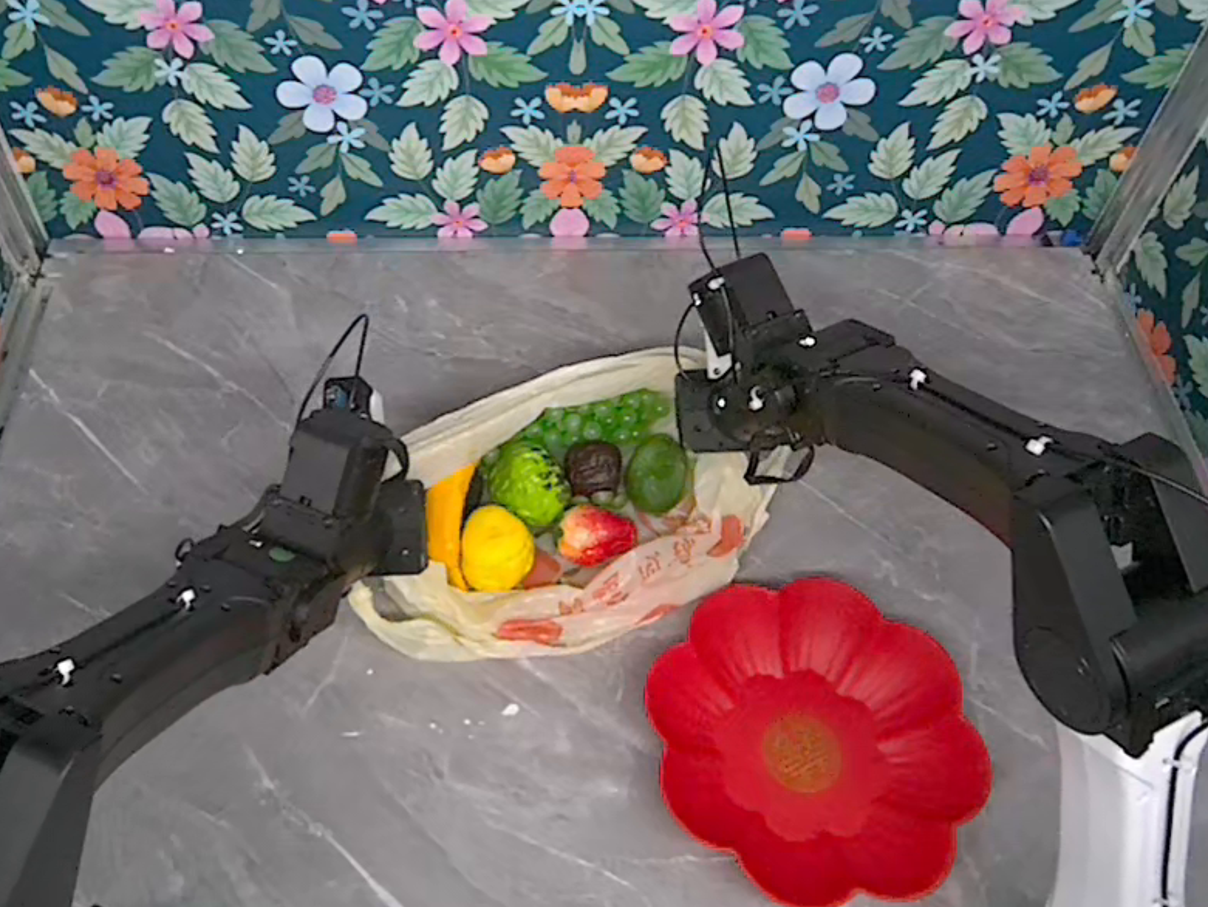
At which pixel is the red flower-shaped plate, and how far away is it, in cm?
(818, 740), 89.1 cm
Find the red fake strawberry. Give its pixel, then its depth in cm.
(591, 534), 96.3 cm
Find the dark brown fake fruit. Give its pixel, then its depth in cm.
(596, 469), 99.7 cm
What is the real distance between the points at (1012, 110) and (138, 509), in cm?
93.3
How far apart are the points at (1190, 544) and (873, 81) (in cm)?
67.0
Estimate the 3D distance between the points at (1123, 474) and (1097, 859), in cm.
21.8
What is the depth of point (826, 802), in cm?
86.6
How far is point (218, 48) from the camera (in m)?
1.082
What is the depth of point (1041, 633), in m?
0.564
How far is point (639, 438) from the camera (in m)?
1.041
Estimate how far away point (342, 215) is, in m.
1.245
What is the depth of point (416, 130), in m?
1.155
